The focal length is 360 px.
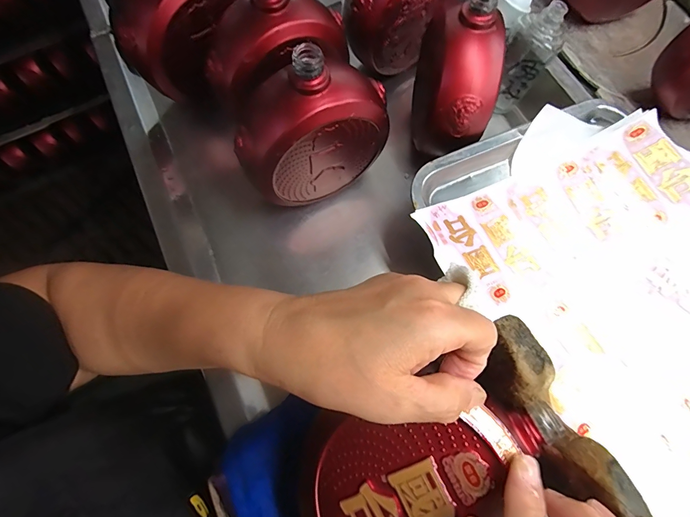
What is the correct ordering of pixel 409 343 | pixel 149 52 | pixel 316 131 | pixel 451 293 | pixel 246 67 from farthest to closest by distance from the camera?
pixel 149 52, pixel 246 67, pixel 316 131, pixel 451 293, pixel 409 343

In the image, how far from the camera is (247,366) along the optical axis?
0.610ft

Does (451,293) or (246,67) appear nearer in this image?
(451,293)

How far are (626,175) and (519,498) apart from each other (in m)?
0.327

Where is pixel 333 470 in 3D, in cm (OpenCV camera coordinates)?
(-0.7, 12.4, 21.2)

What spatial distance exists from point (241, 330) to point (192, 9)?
0.320 m

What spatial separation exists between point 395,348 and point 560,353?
7.57 inches

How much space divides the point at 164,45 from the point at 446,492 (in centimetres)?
43.1

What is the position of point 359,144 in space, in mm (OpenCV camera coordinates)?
(13, -104, 330)

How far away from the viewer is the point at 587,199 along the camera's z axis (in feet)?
1.135

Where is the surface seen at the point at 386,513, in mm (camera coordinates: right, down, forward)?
(23, 142, 202)

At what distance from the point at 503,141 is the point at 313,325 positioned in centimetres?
27.6

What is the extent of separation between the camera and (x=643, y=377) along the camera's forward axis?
0.935 feet

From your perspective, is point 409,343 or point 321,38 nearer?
point 409,343

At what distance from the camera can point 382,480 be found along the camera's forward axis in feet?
0.672

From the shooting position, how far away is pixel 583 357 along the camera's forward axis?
28.6cm

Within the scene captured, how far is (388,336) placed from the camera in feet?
0.550

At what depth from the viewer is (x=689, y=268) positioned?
322 millimetres

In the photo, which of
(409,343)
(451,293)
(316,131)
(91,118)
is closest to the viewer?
(409,343)

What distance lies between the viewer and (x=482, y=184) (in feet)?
1.126

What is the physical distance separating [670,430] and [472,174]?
0.844 ft

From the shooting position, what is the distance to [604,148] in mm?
361
